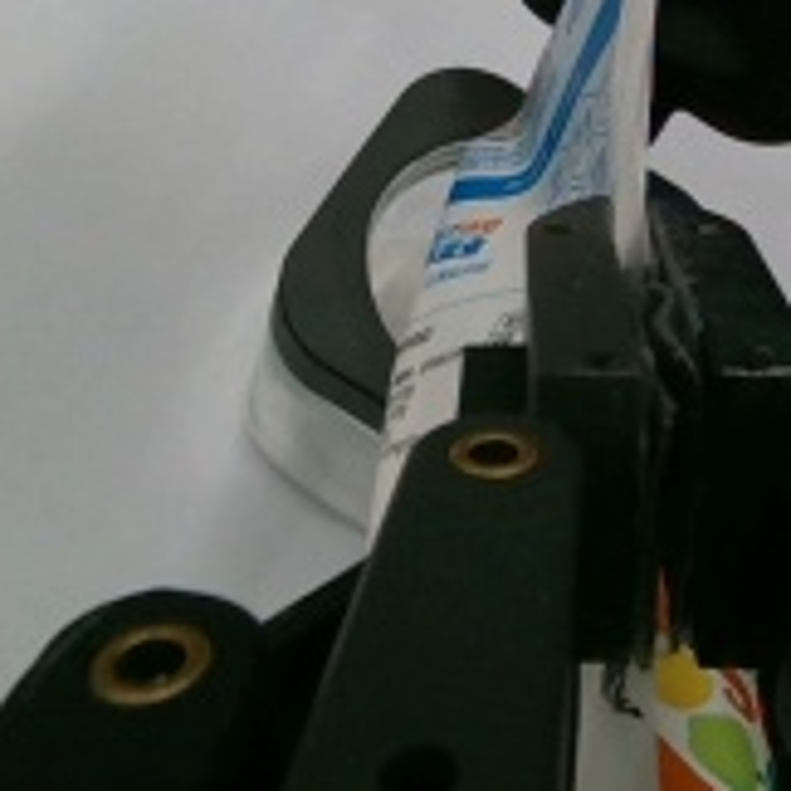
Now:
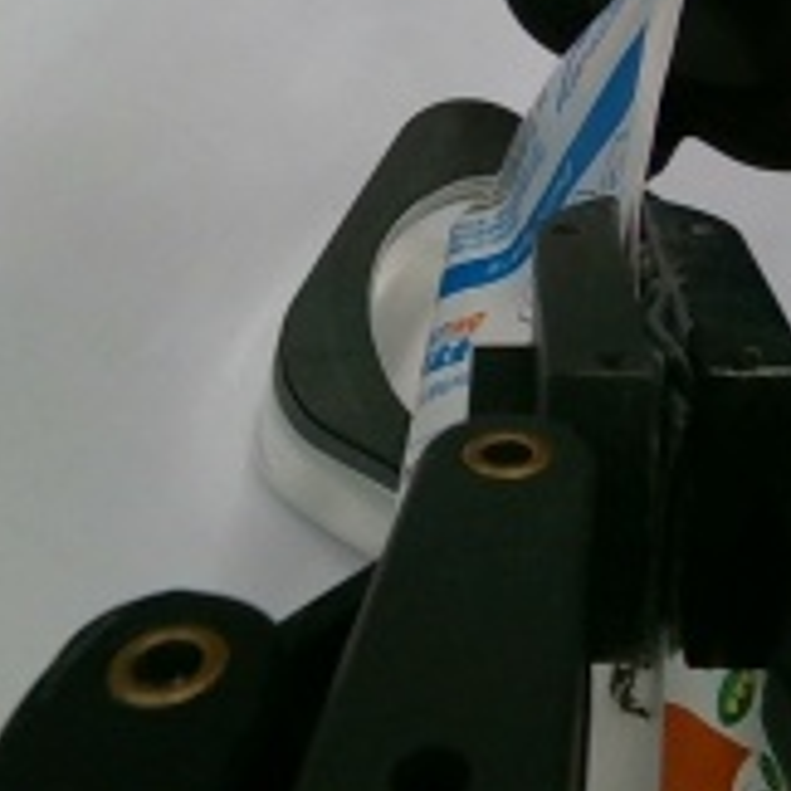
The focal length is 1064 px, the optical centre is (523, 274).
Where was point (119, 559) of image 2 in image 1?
[111, 521]
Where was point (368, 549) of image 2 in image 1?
[359, 525]
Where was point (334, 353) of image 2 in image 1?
[332, 296]
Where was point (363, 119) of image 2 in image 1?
[365, 113]
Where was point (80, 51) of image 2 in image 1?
[93, 37]
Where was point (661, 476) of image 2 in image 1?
on the gripper
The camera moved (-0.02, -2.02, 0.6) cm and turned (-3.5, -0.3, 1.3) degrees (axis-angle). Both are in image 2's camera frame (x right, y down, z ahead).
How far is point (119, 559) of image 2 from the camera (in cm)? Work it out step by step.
Match in image 1: (111, 521)
Lens distortion: small
Without the rotation = (111, 521) rotated by (3.5, 0.3, -1.3) degrees = (127, 462)
Disparity in y = 462 - 559 = -97 px
Pixels from centre = 462 - 274 = 188 px
Depth = (focal length * move down - pixels from centre * move ahead) / disparity = (1064 * (-2.02) - 188 * 0.6) / (-97) = (-2149.28 - 112.8) / (-97) = -2262.08 / (-97) = 23.3 cm
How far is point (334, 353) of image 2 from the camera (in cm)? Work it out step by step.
Match in image 1: (332, 296)
Lens distortion: small
Without the rotation = (332, 296) rotated by (3.5, 0.3, -1.3) degrees = (337, 235)
Disparity in y = 235 - 353 = -118 px
Pixels from centre = 235 - 274 = -39 px
Depth = (focal length * move down - pixels from centre * move ahead) / disparity = (1064 * (-2.02) - (-39) * 0.6) / (-118) = (-2149.28 - (-23.4)) / (-118) = -2125.88 / (-118) = 18.0 cm
